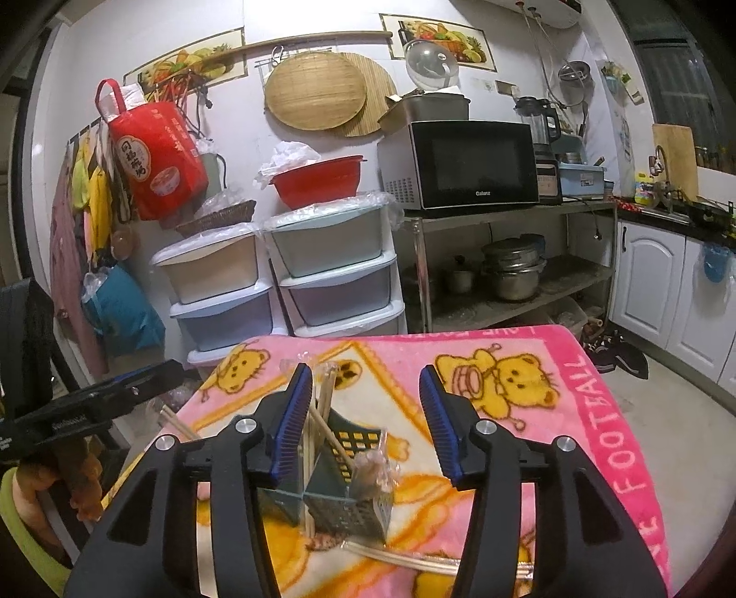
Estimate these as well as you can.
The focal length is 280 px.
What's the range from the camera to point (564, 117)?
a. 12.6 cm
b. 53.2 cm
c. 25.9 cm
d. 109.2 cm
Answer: d
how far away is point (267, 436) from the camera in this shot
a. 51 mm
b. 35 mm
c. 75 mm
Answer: c
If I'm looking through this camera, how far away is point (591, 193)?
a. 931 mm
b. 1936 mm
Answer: a
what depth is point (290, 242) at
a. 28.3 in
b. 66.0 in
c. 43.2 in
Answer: a
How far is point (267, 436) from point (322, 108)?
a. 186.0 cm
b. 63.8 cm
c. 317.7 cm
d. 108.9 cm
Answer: d
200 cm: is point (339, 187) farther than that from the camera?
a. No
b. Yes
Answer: a
